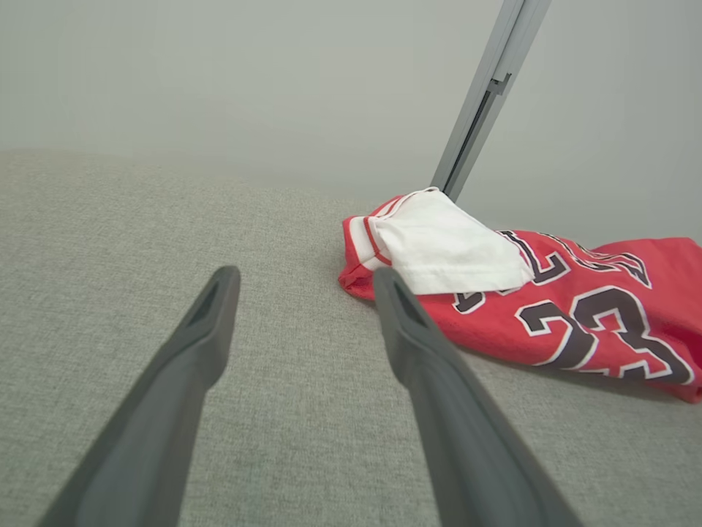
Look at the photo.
Query: If you measured from the camera, how much farther would the surface at 453,113 be than the surface at 665,301?
Result: 398 mm
Query: In this photo, does the surface at 316,177 lie less than 1500 mm from the point the shot was taken from?
Result: Yes
Query: Is the surface at 269,208 less than 220 mm from the camera?
Result: No
Query: I need to know which of the surface at 198,208 and the surface at 13,76 is farther from the camera.
Result: The surface at 13,76
Query: How much distance separates the camera from the surface at 163,270?
Result: 225 mm
Query: Measure how far the surface at 316,177 and the surface at 269,208 are from each other.
Result: 381 mm
